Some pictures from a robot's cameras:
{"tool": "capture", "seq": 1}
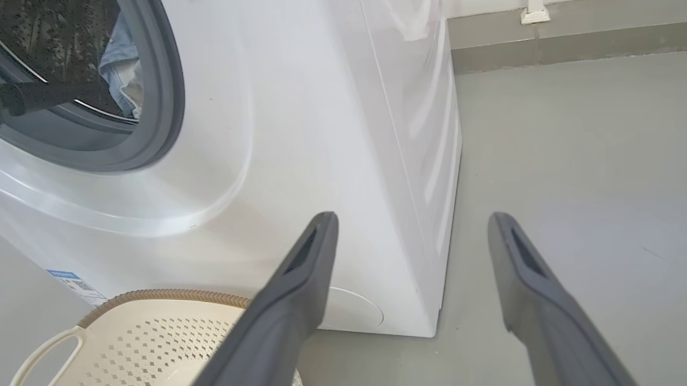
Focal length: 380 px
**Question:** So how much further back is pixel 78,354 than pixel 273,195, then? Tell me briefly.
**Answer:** Around 15.3cm deeper.

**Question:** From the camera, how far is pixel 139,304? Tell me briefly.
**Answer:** That's 49.5cm.

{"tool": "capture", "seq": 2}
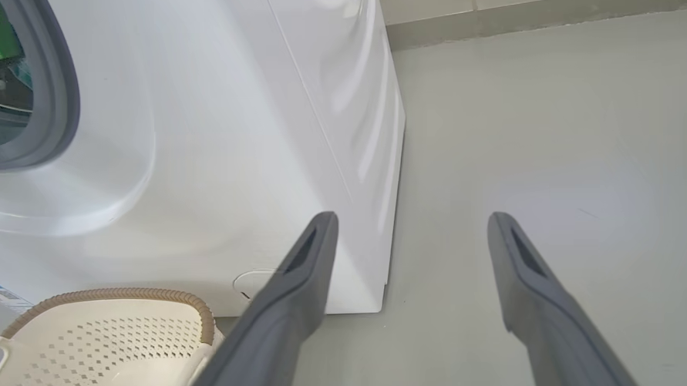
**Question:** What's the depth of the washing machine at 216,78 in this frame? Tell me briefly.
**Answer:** Depth: 23.5cm.

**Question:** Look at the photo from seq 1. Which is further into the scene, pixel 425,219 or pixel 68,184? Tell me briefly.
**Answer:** The more distant is pixel 68,184.

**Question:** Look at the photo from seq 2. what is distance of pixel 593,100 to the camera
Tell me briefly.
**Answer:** 57.9cm, roughly.

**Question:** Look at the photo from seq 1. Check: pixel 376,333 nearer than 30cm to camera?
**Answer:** No

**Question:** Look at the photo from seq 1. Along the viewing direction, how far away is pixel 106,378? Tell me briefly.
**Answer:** Roughly 49.9cm from the viewpoint.

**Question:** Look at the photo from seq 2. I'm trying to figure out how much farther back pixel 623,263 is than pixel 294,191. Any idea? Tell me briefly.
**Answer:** Around 9.9cm deeper.

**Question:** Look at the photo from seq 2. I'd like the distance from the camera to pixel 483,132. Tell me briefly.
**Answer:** The depth is 61.5cm.

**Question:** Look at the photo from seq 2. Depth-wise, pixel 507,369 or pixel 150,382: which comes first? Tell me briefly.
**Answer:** It looks like pixel 507,369 is nearer.

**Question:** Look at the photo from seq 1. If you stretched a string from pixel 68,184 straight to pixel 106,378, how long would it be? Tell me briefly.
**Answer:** The distance is about 23.5cm.

